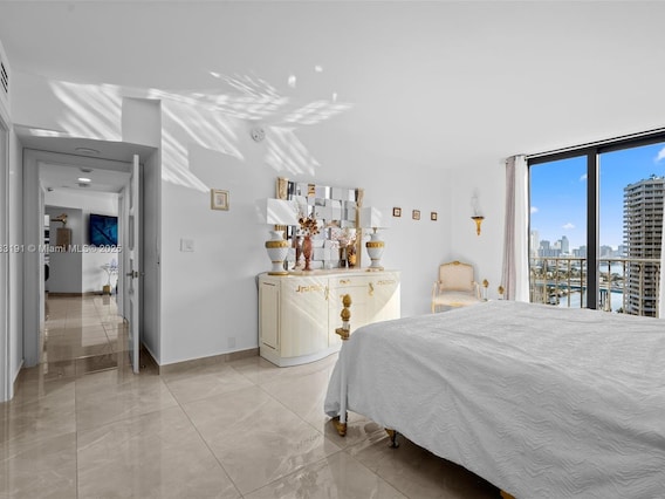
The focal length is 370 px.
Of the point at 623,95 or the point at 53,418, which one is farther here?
the point at 623,95

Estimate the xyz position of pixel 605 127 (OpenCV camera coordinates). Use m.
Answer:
(2.86, -1.28, 3.77)

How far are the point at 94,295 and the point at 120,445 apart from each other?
7634 millimetres

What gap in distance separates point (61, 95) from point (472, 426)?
375cm

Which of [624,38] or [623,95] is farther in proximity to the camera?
[623,95]

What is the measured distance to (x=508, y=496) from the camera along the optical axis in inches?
58.5

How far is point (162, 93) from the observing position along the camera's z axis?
3.23 metres

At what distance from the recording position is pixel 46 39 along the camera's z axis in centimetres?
245

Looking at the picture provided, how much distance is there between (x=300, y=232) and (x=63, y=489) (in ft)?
9.36

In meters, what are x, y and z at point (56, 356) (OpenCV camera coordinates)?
(-2.80, 1.09, 3.90)

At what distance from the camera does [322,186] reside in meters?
4.33

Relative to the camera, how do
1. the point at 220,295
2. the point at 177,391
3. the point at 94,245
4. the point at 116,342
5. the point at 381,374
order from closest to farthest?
the point at 381,374 → the point at 177,391 → the point at 220,295 → the point at 116,342 → the point at 94,245

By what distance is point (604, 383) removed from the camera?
1316mm

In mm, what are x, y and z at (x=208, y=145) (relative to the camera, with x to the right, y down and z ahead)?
(-1188, -1002, 3635)

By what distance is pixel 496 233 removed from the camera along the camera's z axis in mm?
5233

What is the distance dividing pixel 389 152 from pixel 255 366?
313cm

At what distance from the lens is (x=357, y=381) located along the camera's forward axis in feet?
7.27

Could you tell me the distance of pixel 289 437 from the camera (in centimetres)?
226

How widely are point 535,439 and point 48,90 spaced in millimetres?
3977

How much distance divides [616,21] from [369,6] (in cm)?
143

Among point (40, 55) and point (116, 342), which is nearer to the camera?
point (40, 55)

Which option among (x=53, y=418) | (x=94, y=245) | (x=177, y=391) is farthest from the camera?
(x=94, y=245)

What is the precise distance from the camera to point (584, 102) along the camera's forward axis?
10.4ft
